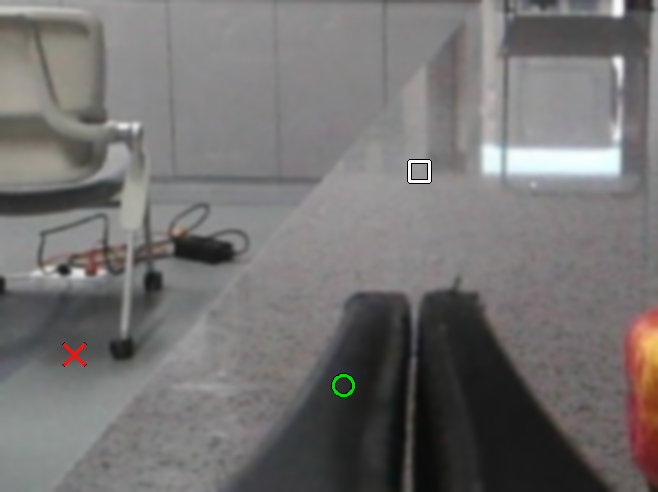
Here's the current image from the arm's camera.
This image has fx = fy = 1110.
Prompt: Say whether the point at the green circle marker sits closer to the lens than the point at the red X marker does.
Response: Yep

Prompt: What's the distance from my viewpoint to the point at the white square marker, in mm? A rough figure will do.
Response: 984

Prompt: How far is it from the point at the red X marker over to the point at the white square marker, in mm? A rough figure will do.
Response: 2013

